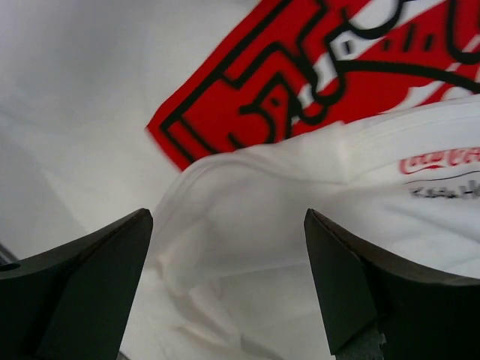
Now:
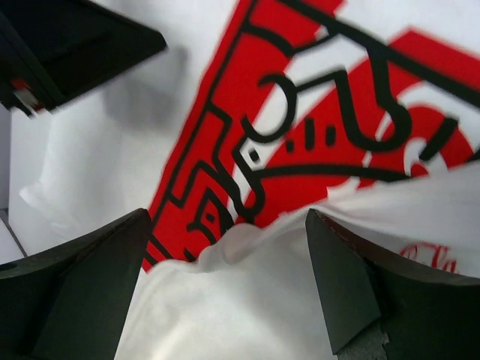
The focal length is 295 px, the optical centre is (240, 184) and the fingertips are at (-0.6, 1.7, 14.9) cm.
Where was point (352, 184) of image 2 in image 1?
[434, 87]
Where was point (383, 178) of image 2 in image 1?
[462, 84]
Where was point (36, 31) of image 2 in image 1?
out of view
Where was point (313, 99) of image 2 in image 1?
[424, 6]
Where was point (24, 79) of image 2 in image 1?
out of view
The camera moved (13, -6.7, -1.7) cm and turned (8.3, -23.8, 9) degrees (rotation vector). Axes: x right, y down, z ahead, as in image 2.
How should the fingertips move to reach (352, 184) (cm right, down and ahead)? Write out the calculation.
Same point in image 1: (434, 87)
Lens distortion: small
Without the rotation = (434, 87) rotated by (-8.3, 23.8, -9) degrees = (644, 45)
Shift in x = 644 - 352 = 292 px
Pixels from centre = 644 - 240 = 404 px
Depth = (focal length * move right - pixels from centre * move ahead) / shift = (295 * 13 - 404 * (-1.7)) / 292 = (3835 - (-686.8)) / 292 = 4521.8 / 292 = 15.5 cm
Right of the camera = (x - centre x) * depth / focal length = (352 - 240) * 15.5 / 295 = 5.9 cm
Down from the camera = (y - centre y) * depth / focal length = (184 - 184) * 15.5 / 295 = 0.0 cm
From the fingertips = (right, down, depth) - fingertips = (5.9, 0.0, 15.5) - (-0.6, 1.7, 14.9) = (6.5, -1.7, 0.6) cm
Between the fingers? no
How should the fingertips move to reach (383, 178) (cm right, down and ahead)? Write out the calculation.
Same point in image 1: (462, 84)
Lens distortion: small
Without the rotation = (462, 84) rotated by (-8.3, 23.8, -9) degrees = (702, 26)
Shift in x = 702 - 383 = 319 px
Pixels from centre = 702 - 240 = 462 px
Depth = (focal length * move right - pixels from centre * move ahead) / shift = (295 * 13 - 462 * (-1.7)) / 319 = (3835 - (-785.4)) / 319 = 4620.4 / 319 = 14.5 cm
Right of the camera = (x - centre x) * depth / focal length = (383 - 240) * 14.5 / 295 = 7.0 cm
Down from the camera = (y - centre y) * depth / focal length = (178 - 184) * 14.5 / 295 = -0.3 cm
From the fingertips = (right, down, depth) - fingertips = (7.0, -0.3, 14.5) - (-0.6, 1.7, 14.9) = (7.6, -2.0, -0.4) cm
Between the fingers? no
